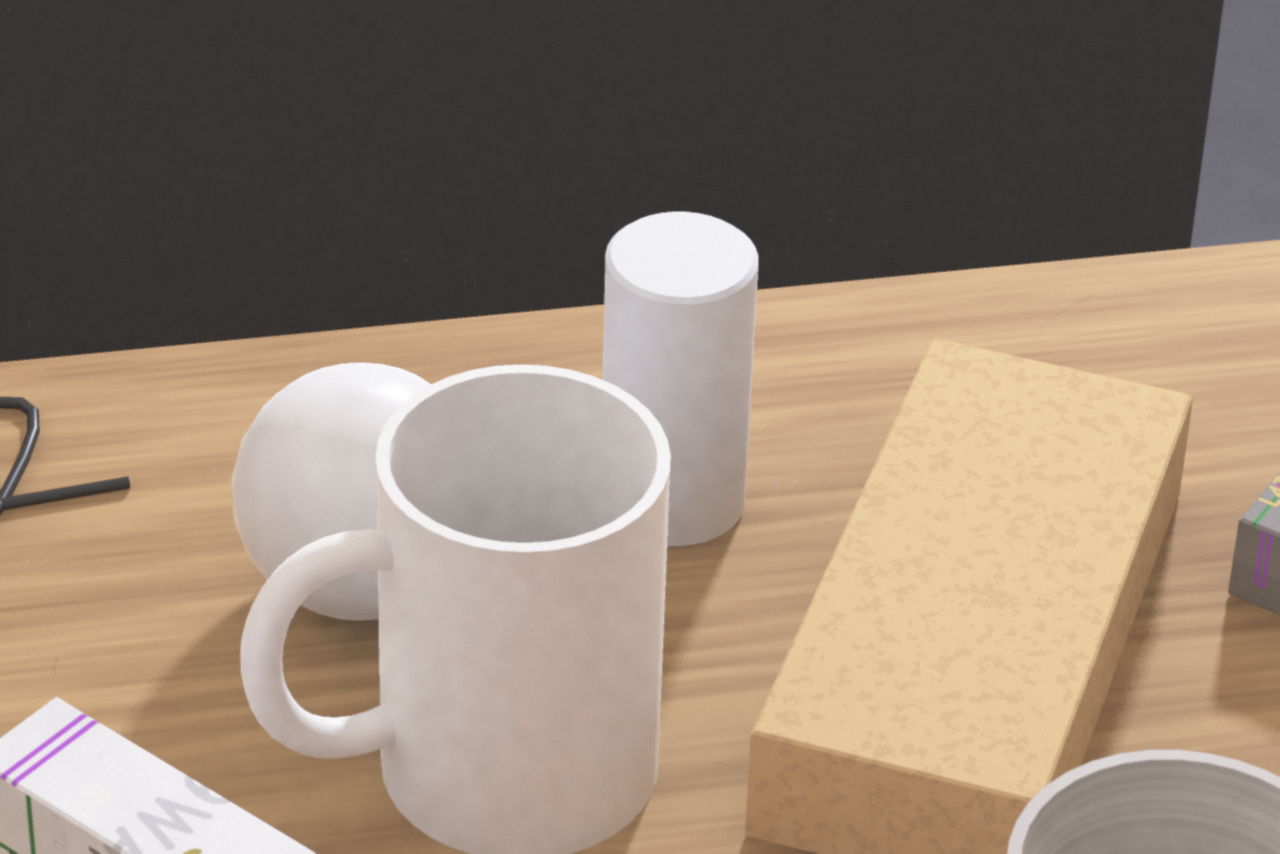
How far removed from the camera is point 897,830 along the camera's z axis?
1015 millimetres

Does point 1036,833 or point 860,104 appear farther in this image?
point 860,104

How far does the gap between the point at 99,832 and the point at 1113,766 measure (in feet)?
0.741

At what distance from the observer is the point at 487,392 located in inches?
39.99

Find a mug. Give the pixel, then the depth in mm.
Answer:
(496, 627), 977 mm

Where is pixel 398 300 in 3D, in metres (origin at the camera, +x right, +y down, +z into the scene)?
(-0.094, -0.049, 1.621)

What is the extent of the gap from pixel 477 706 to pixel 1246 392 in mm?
289

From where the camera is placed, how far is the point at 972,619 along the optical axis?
1.044m

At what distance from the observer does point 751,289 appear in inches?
42.40

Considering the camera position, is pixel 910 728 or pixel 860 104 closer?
pixel 910 728

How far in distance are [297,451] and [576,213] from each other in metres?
0.569

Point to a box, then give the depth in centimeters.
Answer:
(969, 609), 104.7 centimeters

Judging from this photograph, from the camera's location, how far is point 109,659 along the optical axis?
42.43 inches

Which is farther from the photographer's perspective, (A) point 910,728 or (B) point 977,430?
(B) point 977,430

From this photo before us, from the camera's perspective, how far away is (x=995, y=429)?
110.4 centimetres

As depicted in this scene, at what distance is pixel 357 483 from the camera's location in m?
1.048

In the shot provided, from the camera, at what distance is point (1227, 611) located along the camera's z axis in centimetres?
110.4

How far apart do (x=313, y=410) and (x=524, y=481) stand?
0.061 metres

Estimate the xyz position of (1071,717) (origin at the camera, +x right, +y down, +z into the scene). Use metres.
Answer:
(0.105, 0.071, 1.018)
